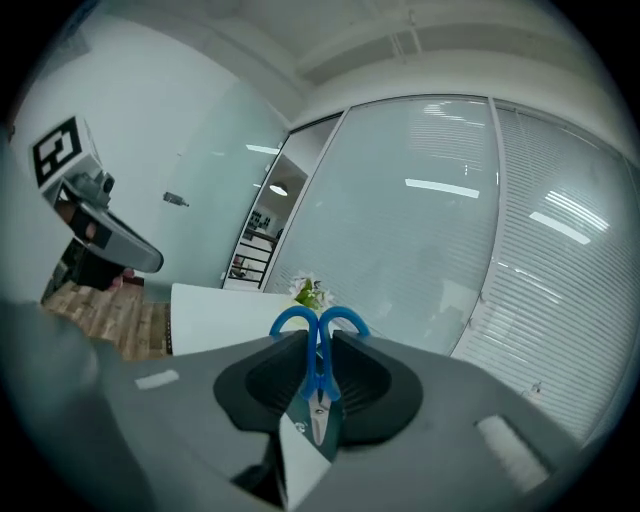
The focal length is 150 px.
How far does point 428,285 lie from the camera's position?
0.499 metres

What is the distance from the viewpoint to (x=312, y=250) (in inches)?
35.23

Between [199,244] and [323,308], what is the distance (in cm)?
154.6

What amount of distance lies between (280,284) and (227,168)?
132.4 cm

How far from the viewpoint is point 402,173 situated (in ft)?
2.145

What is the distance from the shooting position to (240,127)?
118.2 cm

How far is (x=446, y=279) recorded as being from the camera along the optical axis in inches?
18.20

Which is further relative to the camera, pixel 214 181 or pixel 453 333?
pixel 214 181

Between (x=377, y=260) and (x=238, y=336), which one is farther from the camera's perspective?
(x=377, y=260)

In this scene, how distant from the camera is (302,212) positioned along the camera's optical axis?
103.6cm

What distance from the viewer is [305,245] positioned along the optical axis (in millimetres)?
939

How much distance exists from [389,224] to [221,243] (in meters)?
1.711

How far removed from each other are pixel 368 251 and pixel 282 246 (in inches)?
24.97

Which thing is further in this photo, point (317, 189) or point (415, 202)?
point (317, 189)

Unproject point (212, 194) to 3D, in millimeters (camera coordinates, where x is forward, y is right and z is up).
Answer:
(1279, -1087, 625)

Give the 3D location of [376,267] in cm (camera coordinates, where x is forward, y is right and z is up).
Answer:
(64.5, 25.0, -5.0)

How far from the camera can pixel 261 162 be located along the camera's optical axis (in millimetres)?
1547

